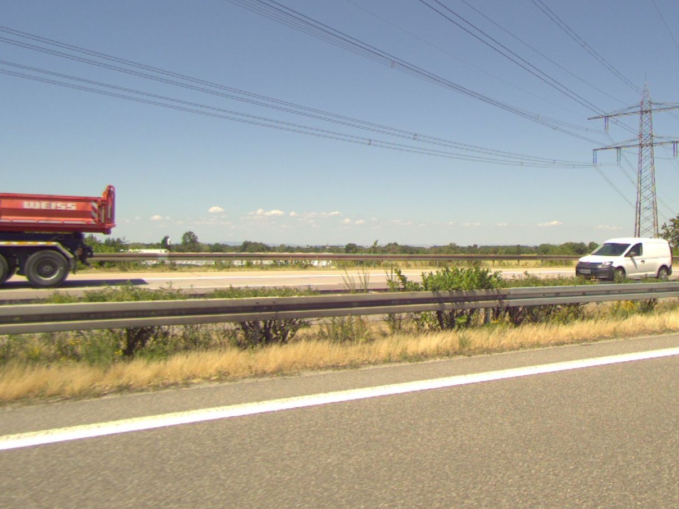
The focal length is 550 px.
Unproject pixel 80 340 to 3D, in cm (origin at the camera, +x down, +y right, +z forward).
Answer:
(90, -282, 646)

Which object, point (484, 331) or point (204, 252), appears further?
point (204, 252)

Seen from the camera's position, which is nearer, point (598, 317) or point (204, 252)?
point (598, 317)

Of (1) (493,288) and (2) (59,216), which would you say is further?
(2) (59,216)

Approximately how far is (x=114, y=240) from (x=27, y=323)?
1156cm

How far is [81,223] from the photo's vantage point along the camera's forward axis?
1752 centimetres

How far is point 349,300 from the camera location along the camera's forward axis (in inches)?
313

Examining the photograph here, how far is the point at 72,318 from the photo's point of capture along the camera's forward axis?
6504 mm

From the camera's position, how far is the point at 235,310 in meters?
7.24

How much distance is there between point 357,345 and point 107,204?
12577 millimetres

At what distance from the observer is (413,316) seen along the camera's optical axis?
29.9 ft

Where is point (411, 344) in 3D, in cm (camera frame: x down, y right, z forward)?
(118, 100, 755)

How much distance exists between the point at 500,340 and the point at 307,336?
2851mm

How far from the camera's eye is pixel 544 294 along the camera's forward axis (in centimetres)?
943

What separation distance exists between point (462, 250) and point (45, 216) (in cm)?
2076

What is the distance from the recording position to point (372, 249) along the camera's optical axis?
3198cm

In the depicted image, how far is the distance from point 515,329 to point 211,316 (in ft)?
15.0

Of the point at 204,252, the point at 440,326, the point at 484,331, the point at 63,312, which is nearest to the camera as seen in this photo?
the point at 63,312

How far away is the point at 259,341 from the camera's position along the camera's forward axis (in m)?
7.16

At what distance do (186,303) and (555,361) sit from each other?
453 cm

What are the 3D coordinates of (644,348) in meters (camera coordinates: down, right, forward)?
(1.26, 4.23, 7.32)

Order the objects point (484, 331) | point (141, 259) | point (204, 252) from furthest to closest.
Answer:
point (204, 252)
point (141, 259)
point (484, 331)

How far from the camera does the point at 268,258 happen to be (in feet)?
97.2
